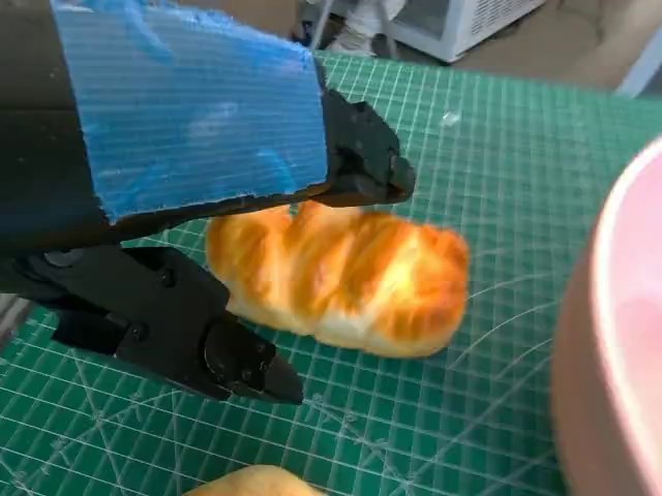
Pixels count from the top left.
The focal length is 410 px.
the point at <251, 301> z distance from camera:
6.3 in.
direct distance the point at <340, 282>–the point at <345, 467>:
2.8 in.
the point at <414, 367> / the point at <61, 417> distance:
5.8 in.
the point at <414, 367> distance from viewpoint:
6.9 in.
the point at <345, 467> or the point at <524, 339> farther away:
The point at <524, 339>.
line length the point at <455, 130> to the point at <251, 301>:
7.3 in.
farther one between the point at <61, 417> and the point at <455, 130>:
The point at <455, 130>.
